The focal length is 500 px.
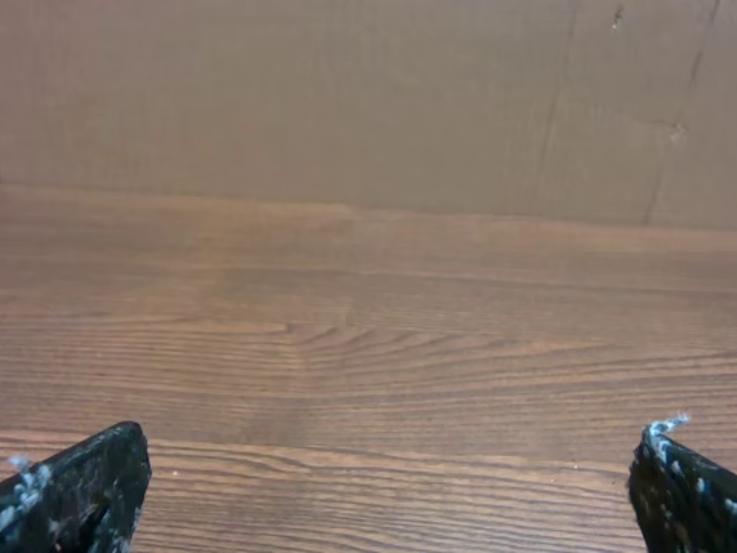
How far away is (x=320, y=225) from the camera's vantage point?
1.865 feet

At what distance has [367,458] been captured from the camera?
0.29m

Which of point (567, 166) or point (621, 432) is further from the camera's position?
point (567, 166)

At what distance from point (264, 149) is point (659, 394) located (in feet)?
1.57

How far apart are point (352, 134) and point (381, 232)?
0.12 meters

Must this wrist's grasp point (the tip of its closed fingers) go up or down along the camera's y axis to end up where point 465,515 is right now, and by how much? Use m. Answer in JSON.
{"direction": "down", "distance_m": 0.094}

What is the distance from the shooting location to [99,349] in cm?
37.5

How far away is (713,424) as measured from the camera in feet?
1.05

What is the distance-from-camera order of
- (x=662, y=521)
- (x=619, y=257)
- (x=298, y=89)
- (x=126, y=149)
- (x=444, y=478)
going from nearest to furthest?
(x=662, y=521) < (x=444, y=478) < (x=619, y=257) < (x=298, y=89) < (x=126, y=149)

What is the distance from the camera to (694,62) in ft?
1.68

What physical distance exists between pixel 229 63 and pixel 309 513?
47.7 centimetres

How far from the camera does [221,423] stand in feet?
1.04

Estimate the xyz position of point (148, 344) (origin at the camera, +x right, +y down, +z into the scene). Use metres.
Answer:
(-0.164, 0.051, 0.382)

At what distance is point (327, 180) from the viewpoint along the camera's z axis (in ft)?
2.00

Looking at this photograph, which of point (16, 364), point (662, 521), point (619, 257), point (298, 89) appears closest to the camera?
point (662, 521)

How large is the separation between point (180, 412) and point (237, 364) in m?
0.05

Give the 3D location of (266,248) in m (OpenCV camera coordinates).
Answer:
(-0.104, -0.029, 0.517)

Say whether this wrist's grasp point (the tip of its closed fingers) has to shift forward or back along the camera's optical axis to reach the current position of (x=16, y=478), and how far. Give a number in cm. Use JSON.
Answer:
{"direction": "back", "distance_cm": 2.4}

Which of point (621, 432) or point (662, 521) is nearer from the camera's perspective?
point (662, 521)

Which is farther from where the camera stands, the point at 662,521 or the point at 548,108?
the point at 548,108

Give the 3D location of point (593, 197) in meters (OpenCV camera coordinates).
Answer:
(0.275, -0.096, 0.593)

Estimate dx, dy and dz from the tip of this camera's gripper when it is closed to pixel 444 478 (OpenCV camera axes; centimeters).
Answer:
(3.9, 8.2, 18.8)

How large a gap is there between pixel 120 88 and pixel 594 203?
1.880 feet

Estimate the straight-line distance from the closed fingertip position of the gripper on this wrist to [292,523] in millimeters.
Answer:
194

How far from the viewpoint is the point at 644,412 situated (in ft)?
1.08

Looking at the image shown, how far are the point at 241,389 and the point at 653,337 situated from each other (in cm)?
32.9

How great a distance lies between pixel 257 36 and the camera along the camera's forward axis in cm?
53.8
